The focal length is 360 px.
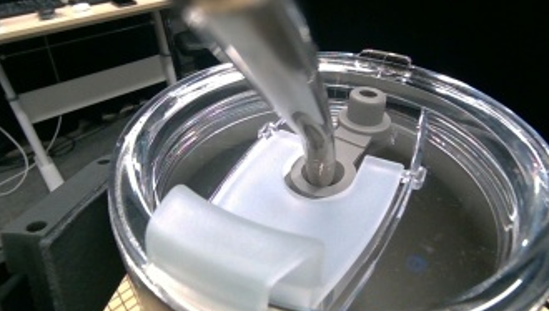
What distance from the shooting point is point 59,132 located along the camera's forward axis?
1981mm

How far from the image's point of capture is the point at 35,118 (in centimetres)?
173.5

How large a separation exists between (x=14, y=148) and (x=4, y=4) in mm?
714

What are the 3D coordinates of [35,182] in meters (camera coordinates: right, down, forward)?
(-1.124, 0.125, 1.733)

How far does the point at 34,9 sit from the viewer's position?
4.730 feet

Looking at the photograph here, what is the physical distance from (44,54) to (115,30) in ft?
1.102

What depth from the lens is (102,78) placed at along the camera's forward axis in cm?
185.8

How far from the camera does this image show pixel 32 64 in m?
1.640

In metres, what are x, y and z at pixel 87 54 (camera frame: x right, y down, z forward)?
(-0.910, -0.495, 1.765)

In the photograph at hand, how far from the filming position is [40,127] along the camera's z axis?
1.852 metres

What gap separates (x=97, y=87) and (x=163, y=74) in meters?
0.351

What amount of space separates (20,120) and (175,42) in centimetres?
85.6

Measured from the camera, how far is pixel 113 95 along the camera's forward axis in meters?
1.935

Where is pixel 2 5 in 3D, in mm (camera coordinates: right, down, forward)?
(-1110, -612, 1484)

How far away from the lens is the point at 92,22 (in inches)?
53.72

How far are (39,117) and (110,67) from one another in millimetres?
408

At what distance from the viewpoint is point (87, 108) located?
206.3 cm
